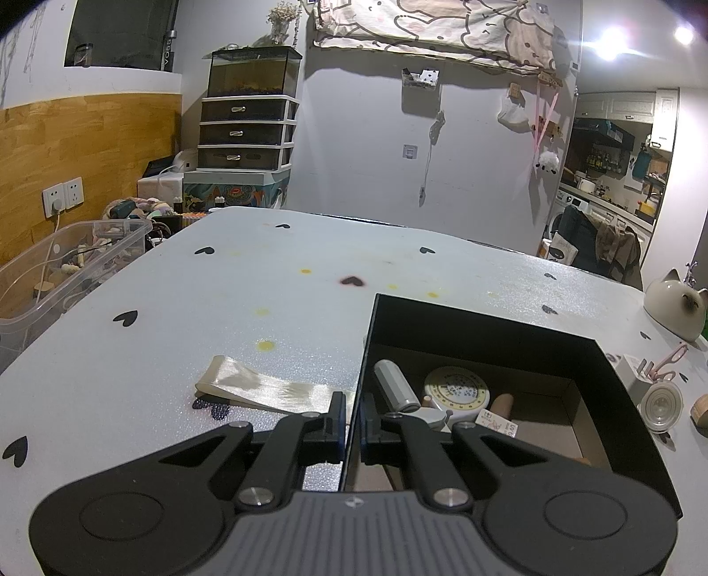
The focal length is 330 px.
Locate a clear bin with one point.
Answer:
(67, 270)

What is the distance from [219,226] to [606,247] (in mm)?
1427

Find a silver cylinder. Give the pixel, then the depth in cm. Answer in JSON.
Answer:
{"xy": [395, 384], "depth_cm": 22.5}

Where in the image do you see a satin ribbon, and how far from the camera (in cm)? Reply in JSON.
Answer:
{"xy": [266, 388], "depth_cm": 23.7}

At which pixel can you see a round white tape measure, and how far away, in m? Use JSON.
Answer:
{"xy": [457, 390], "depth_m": 0.238}

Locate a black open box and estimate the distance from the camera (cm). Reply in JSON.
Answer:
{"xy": [447, 319], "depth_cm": 24.4}

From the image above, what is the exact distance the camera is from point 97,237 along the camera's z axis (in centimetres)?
54.7

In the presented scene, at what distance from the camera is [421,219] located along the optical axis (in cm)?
131.9

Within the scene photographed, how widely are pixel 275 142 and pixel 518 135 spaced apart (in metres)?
0.963

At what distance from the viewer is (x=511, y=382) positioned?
25.7 cm

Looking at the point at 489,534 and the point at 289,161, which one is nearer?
the point at 489,534

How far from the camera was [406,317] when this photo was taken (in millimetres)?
248

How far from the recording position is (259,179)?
1.011 m

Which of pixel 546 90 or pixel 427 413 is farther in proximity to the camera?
pixel 546 90

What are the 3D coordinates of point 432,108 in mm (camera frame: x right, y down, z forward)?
(308, -840, 1074)

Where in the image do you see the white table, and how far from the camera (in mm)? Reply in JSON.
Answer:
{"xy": [275, 293], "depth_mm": 363}

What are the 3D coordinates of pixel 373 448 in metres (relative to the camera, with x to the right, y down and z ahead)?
(0.006, 0.038, 0.095)

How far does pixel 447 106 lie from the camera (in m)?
1.059

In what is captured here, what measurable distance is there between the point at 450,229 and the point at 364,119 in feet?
1.915

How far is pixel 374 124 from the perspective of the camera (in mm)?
1140

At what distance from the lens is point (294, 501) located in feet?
0.188

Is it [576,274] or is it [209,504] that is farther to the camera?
[576,274]

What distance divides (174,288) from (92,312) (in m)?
0.105
